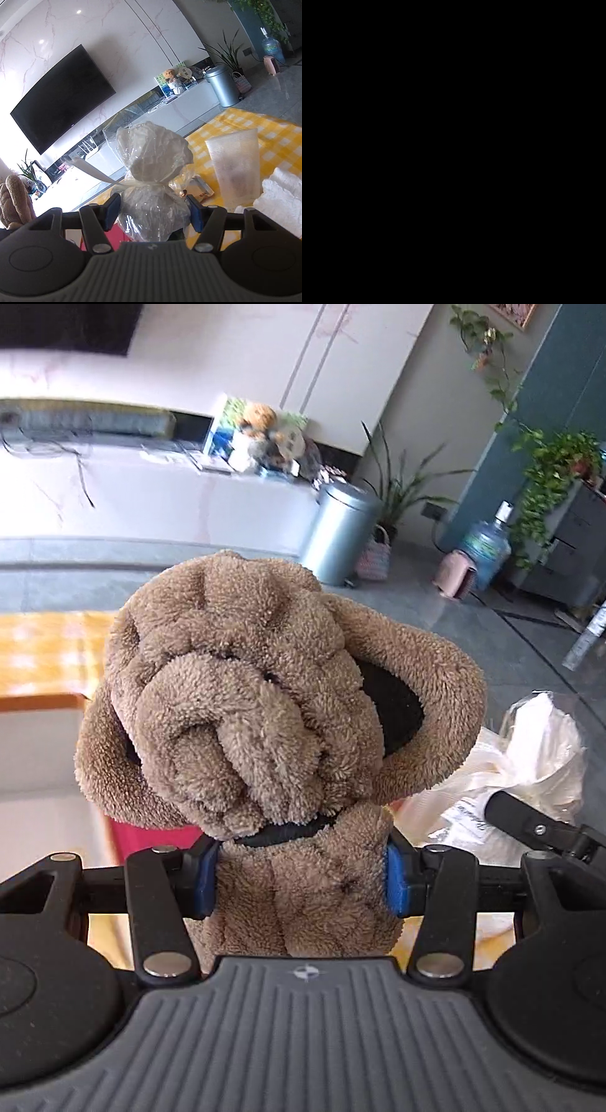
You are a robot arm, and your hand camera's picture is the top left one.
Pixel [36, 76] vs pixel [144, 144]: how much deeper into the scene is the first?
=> 4.6 feet
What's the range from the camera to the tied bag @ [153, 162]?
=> 0.4 feet
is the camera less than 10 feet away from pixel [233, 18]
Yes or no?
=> yes
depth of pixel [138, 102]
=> 6.1 feet
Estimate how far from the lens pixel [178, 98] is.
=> 5.4 feet
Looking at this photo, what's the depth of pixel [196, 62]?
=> 5.7 feet
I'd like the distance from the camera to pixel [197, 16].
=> 5.1 feet
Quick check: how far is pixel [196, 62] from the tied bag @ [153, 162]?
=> 6.5 feet
